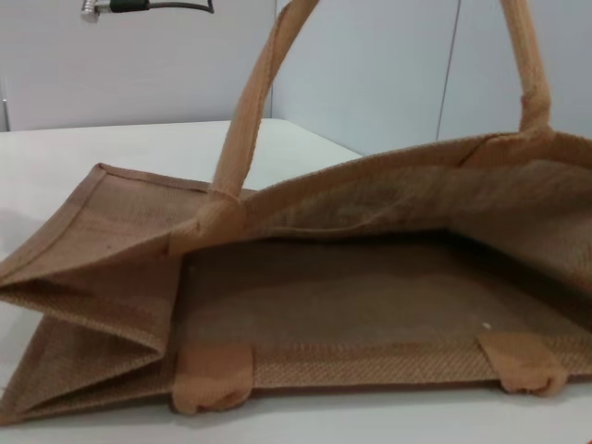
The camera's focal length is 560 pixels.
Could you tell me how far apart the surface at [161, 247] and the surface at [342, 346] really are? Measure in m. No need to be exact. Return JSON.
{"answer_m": 0.10}

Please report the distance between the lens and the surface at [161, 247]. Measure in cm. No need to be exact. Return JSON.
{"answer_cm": 25}

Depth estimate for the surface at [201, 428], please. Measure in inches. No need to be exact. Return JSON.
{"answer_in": 9}

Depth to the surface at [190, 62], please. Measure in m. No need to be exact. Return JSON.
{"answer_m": 0.76}

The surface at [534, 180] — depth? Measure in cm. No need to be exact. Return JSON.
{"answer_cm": 30}

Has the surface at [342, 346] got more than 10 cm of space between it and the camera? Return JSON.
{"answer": true}

